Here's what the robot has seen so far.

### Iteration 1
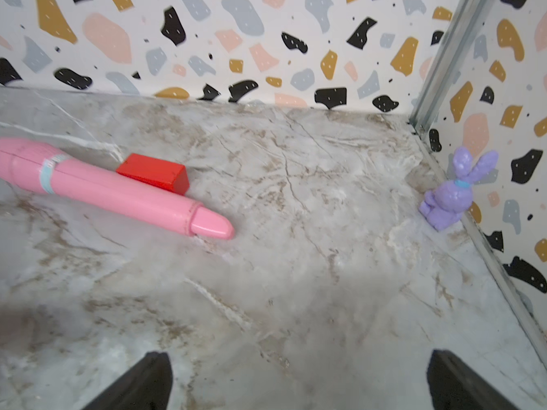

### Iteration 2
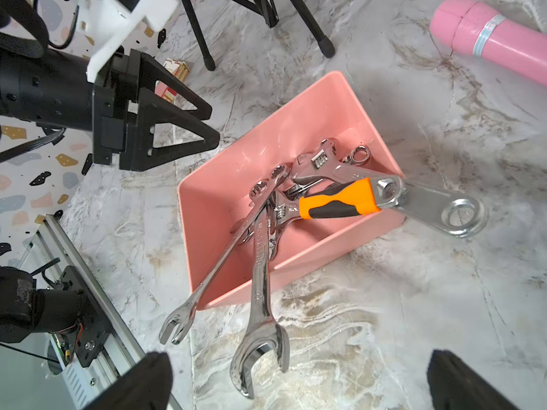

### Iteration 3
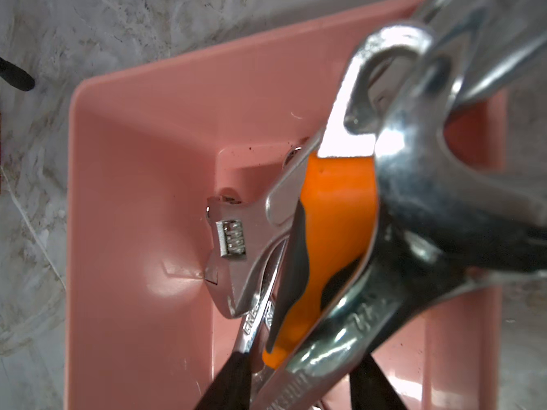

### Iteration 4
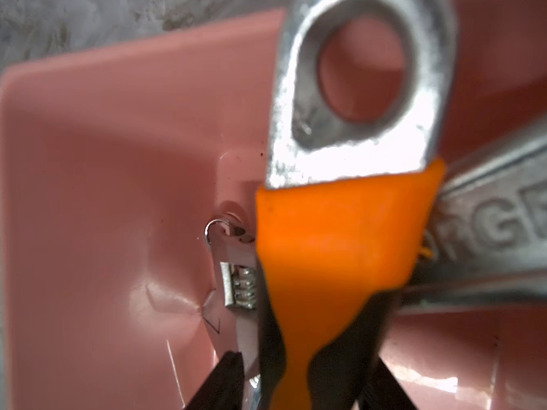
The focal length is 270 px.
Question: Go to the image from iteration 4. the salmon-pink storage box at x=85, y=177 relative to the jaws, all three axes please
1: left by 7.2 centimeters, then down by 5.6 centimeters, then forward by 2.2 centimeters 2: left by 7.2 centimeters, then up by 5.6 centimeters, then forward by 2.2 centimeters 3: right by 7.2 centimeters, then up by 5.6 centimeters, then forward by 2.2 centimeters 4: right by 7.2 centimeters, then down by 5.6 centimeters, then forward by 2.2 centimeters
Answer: 2

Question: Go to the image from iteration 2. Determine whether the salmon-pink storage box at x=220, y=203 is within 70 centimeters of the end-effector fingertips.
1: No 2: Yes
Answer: 2

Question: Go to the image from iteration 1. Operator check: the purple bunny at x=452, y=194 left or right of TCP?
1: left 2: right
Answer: 2

